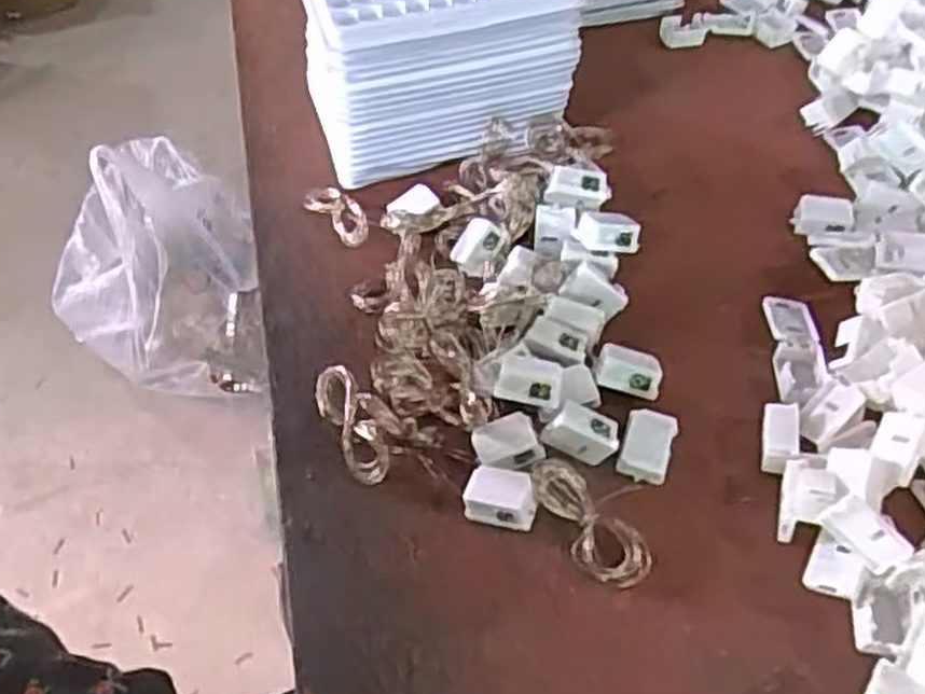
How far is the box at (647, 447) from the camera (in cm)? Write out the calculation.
Edge pixels: (657, 411), (637, 482)
True size ≈ 3.0 cm
Size in the image = √((657 - 637)² + (482 - 411)²) = 74 px
Focal length ≈ 860 px
Depth = focal length · true size / size in the image = 860 · 3.0 / 74 = 34.9 cm
